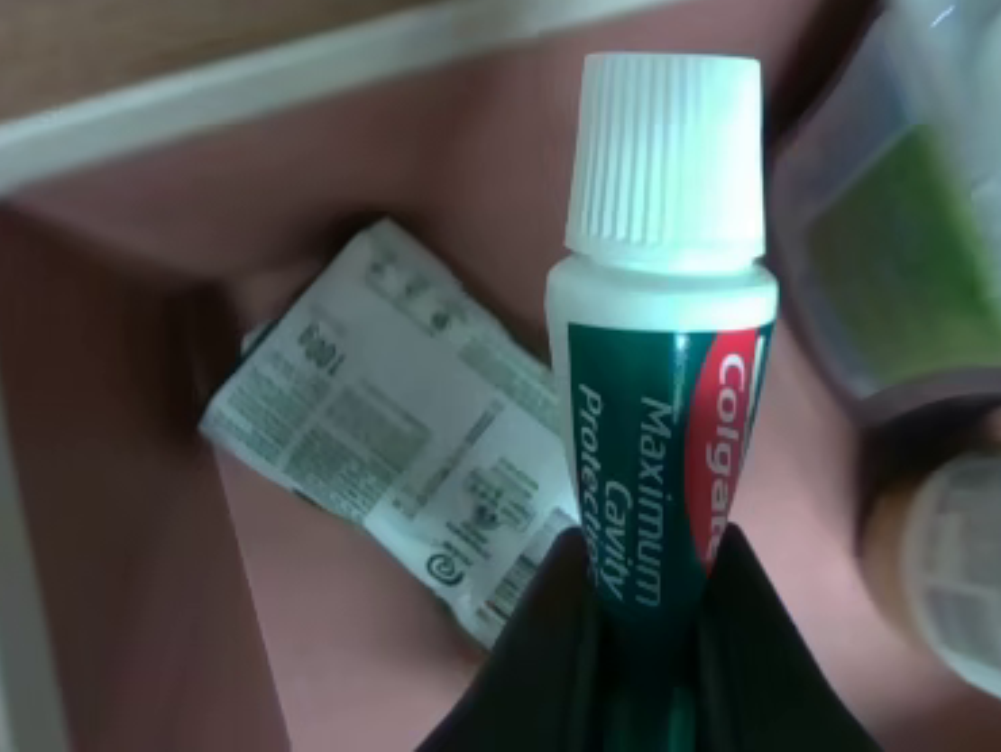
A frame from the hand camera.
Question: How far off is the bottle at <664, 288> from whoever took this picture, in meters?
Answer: Estimated at 0.072 meters.

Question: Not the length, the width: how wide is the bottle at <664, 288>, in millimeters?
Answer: About 18 millimeters.

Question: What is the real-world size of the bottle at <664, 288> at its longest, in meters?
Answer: Around 0.053 meters, longest side.

